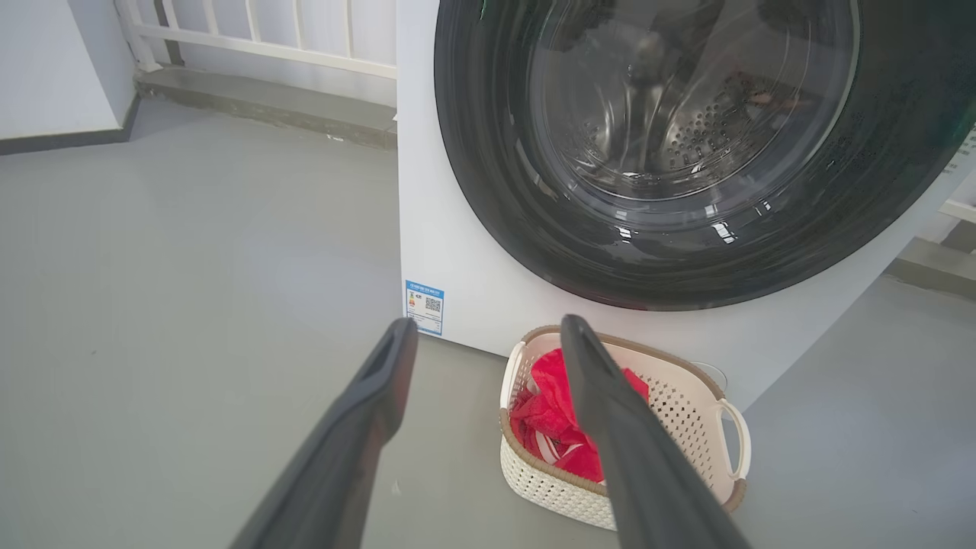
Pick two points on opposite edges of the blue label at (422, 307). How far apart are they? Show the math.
Actual size ≈ 6.5 cm
Opposite edges: (406, 307), (443, 309)
Apparent size = √((443 − 406)² + (309 − 307)²) = 37 px
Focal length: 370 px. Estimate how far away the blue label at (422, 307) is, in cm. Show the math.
Distance = focal length × actual size ÷ apparent size = 370 × 6.5 ÷ 37 = 65.0 cm
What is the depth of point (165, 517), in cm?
41.7
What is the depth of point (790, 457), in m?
0.633
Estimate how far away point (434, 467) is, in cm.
51.7
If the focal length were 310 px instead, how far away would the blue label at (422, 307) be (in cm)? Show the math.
Distance = focal length × actual size ÷ apparent size = 310 × 6.5 ÷ 37 = 54.5 cm
